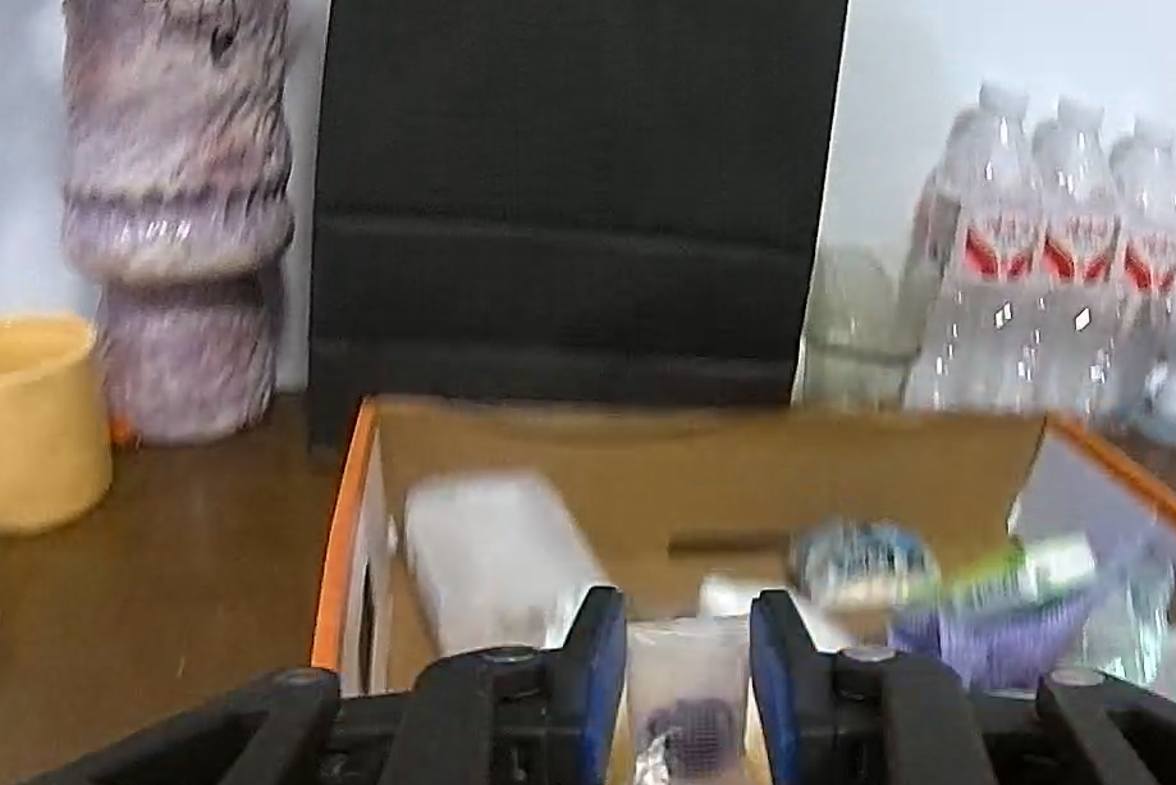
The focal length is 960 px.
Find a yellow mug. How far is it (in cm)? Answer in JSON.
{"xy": [13, 424], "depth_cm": 34.7}
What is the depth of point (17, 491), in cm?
35.7
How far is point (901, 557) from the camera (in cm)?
41.4
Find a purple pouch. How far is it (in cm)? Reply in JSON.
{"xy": [992, 629], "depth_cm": 30.6}
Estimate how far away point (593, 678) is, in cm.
10.5
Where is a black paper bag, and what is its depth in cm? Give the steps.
Pixel: (582, 123)
Endpoints: (319, 113), (826, 175)
Span in pixels = √((826 − 319)² + (175 − 113)²) = 511 px
Physical span ≈ 25.3 cm
Distance from the camera = focal length × physical span ÷ span in pixels = 960 × 25.3 ÷ 511 = 47.5 cm
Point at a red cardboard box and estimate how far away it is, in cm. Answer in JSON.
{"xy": [348, 533], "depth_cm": 28.6}
